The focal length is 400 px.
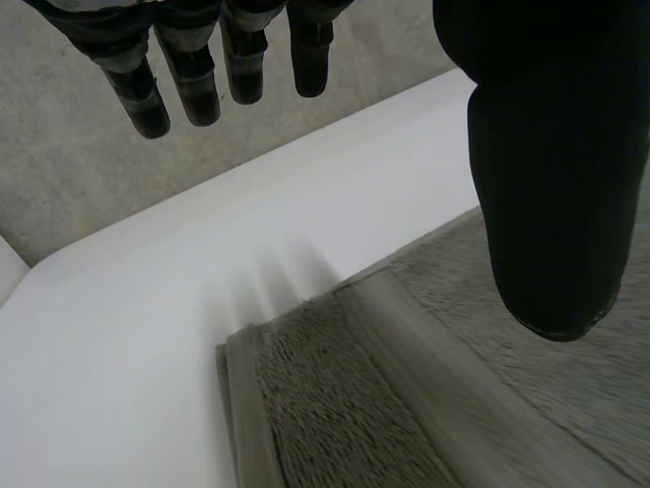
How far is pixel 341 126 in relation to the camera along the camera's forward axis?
0.610 m

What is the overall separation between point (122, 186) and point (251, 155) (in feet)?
0.636

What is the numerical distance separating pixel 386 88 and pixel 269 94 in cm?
19.3

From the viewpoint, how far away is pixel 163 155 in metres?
0.580

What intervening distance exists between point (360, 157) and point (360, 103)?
0.178 metres

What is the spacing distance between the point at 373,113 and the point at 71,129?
16.82 inches

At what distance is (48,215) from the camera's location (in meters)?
0.565

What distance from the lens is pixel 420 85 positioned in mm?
654

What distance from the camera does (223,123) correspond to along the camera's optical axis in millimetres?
590

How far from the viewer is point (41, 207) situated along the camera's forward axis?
21.97 inches

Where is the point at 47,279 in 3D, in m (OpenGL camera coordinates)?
(-0.348, -0.040, -0.494)

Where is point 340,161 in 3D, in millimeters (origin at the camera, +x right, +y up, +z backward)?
(19, 112, -518)

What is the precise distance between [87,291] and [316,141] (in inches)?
14.05

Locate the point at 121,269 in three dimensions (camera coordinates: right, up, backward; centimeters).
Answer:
(-23.2, -2.6, -45.1)

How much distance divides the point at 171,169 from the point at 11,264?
24.2 centimetres

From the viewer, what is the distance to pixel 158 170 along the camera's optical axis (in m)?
0.587

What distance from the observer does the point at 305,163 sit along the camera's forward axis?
54.2 cm

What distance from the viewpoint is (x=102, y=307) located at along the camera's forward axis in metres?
0.395
